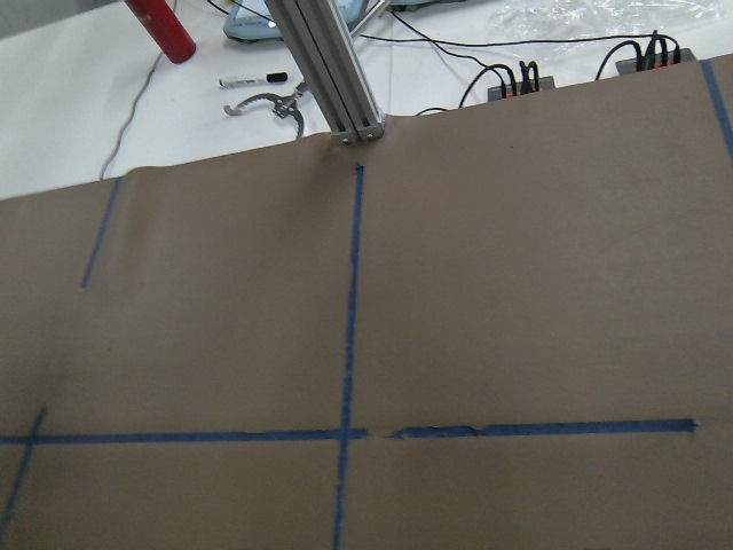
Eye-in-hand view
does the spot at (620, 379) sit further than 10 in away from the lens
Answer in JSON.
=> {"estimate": true}
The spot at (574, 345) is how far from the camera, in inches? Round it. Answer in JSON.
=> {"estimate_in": 19}
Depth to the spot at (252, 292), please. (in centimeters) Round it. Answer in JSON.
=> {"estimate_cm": 64}
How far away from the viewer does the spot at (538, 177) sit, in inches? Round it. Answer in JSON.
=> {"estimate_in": 23}
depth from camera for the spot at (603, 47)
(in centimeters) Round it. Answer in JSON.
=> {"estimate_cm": 75}
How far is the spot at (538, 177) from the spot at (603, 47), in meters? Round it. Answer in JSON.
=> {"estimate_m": 0.31}
